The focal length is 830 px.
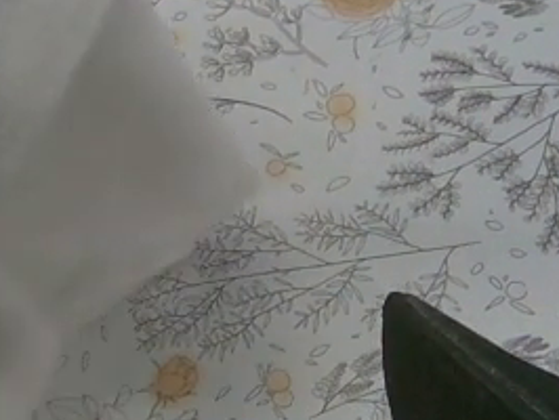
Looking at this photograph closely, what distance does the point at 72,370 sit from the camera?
0.365 meters

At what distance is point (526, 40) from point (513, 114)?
0.037 metres

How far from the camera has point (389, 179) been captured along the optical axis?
378mm

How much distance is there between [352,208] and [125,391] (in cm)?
12.9

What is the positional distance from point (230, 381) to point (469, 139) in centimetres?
15.1

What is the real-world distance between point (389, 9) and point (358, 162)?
0.080 meters

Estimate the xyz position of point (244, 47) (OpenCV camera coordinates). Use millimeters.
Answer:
(-18, -80, 406)

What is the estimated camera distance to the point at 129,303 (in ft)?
1.220

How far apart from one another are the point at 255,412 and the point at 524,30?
0.695 feet

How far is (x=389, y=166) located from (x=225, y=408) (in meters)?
0.129

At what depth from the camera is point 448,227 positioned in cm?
36.9

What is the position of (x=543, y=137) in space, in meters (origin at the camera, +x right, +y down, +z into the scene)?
(0.114, -0.032, 0.377)

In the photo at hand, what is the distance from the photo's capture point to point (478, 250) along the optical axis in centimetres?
36.4

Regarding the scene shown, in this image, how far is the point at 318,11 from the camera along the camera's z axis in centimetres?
40.8

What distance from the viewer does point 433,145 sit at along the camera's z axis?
381mm

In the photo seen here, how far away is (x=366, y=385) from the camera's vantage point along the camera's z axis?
1.153 feet

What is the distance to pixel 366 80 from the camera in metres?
0.394

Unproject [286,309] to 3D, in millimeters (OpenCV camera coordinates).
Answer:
(3, 44, 364)
